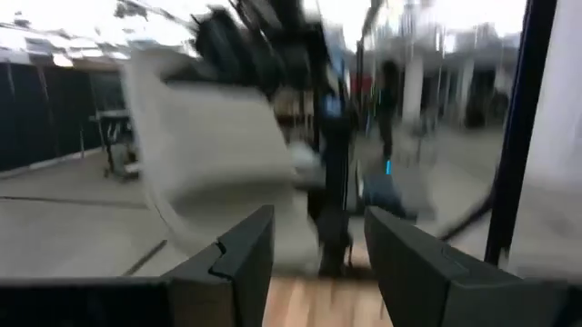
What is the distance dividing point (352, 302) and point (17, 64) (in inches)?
206.39

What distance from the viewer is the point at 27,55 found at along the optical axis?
388.1 cm

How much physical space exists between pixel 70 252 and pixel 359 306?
279.4 cm

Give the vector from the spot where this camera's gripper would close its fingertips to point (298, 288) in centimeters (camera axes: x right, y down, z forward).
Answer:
(0.2, 27.1, 58.9)

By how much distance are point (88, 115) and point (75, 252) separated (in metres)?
2.561

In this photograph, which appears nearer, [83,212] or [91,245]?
[91,245]

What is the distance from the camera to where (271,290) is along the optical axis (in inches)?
27.27

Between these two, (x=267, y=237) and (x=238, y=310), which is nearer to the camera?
(x=238, y=310)

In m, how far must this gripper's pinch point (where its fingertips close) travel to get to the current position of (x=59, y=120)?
5.322

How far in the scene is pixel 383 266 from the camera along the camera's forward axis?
0.288ft

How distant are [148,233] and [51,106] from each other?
2836 mm

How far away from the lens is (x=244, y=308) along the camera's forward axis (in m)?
0.066

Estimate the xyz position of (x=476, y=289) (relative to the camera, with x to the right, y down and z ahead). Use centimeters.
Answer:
(3.2, 2.2, 5.1)

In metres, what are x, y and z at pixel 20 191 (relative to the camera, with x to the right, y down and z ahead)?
(-3.569, 0.324, 3.812)

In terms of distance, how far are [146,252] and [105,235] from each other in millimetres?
596

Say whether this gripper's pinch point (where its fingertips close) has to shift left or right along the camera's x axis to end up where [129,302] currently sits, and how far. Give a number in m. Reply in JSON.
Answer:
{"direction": "left", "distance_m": 0.030}

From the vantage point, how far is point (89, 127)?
4.319 metres

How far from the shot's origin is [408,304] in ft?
0.242

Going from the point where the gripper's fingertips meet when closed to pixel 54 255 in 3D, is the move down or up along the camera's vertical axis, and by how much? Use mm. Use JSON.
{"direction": "down", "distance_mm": 729}

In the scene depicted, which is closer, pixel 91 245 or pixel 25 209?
pixel 91 245

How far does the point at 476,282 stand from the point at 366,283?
28.20 inches

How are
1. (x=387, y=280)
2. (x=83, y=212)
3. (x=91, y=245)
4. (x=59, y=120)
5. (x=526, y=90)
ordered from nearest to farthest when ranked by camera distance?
(x=387, y=280) → (x=526, y=90) → (x=91, y=245) → (x=83, y=212) → (x=59, y=120)

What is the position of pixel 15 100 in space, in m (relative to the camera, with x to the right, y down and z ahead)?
(-3.730, -0.888, 3.922)

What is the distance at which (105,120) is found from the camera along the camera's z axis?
13.811 ft

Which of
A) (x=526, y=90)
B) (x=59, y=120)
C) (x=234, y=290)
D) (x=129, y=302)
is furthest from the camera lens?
(x=59, y=120)

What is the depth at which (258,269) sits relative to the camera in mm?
78

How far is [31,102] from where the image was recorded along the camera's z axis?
13.114 ft
